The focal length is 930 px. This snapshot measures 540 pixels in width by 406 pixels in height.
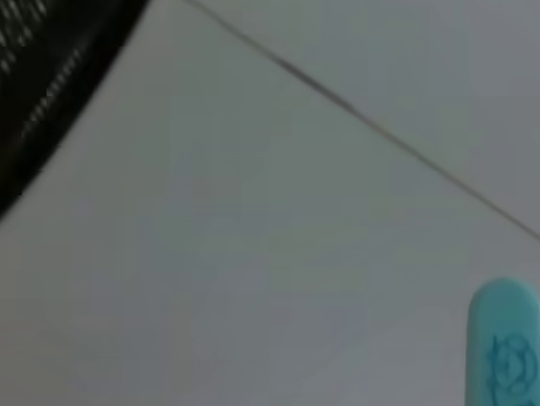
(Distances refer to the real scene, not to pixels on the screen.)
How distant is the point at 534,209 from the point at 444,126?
71mm

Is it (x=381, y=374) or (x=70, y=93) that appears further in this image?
(x=381, y=374)

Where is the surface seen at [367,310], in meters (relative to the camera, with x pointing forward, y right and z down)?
(0.462, 0.048, 0.053)

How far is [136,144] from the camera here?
45.1 cm

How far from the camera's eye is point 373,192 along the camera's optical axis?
1.639 feet

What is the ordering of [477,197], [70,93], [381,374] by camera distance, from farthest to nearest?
[477,197], [381,374], [70,93]

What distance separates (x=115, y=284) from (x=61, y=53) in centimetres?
24.4

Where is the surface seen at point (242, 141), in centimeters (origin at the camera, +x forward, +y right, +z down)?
(47.9, -1.4, -3.1)

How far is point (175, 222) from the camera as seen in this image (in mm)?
440

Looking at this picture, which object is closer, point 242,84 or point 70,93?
point 70,93

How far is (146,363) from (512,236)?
233mm

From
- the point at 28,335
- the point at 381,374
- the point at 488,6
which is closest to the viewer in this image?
the point at 28,335

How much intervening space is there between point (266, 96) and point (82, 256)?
5.63 inches

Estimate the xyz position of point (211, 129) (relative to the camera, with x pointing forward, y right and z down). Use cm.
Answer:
(47.4, -3.0, -3.7)

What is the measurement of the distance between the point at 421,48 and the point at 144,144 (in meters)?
0.20

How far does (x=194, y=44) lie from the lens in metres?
0.49

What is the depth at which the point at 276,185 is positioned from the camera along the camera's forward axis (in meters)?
0.47

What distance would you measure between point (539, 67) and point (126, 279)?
0.33 meters

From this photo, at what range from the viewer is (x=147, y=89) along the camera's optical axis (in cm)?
46.9

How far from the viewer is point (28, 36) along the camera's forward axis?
178 mm

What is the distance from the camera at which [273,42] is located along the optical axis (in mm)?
520

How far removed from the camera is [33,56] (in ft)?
0.58

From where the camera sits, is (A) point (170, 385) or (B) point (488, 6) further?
(B) point (488, 6)
